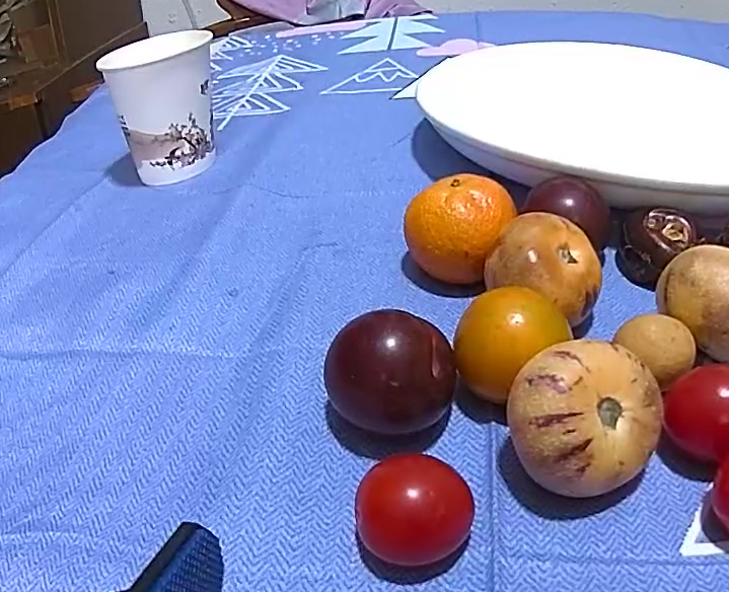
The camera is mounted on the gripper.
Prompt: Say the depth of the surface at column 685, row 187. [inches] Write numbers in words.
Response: nine inches

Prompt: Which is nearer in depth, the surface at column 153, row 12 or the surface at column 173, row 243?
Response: the surface at column 173, row 243

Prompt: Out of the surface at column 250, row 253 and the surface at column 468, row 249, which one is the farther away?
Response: the surface at column 250, row 253

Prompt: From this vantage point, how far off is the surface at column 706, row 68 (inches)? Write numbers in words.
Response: sixteen inches

